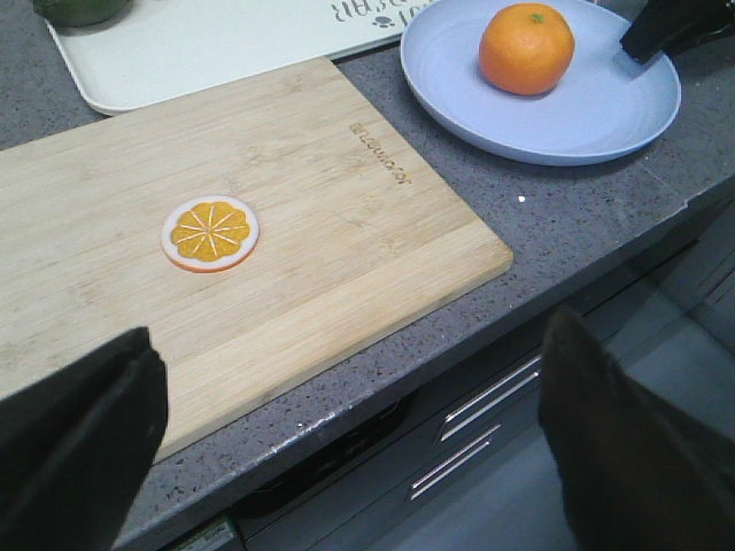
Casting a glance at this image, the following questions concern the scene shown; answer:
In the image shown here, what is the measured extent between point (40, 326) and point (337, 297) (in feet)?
0.515

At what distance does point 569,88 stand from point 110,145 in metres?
0.364

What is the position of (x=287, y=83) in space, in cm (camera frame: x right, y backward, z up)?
(-6.3, -43.9, 13.0)

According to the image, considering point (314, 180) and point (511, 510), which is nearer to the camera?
point (314, 180)

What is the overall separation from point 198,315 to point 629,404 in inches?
10.45

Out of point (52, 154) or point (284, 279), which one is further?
point (52, 154)

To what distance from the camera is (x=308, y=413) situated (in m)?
0.294

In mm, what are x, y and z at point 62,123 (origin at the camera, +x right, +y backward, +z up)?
(-221, -411, 92)

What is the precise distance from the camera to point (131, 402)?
0.296ft

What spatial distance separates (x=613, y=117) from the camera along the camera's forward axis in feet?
1.514

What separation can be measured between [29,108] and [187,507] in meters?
0.317

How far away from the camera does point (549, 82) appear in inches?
17.75

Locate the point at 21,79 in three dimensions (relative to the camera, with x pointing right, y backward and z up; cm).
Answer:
(-26.7, -43.6, 13.1)

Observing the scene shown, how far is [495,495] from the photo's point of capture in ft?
3.463

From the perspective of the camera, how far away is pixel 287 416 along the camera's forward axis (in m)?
0.292

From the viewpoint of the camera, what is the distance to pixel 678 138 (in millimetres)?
460

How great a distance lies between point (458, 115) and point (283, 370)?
9.97 inches

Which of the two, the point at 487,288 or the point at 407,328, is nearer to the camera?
the point at 407,328

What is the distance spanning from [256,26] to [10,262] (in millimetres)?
293

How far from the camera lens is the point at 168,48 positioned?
0.473m

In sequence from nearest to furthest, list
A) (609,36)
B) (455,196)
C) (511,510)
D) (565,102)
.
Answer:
(455,196) → (565,102) → (609,36) → (511,510)

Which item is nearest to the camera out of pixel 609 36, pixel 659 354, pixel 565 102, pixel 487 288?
pixel 487 288

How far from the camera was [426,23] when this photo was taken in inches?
19.13
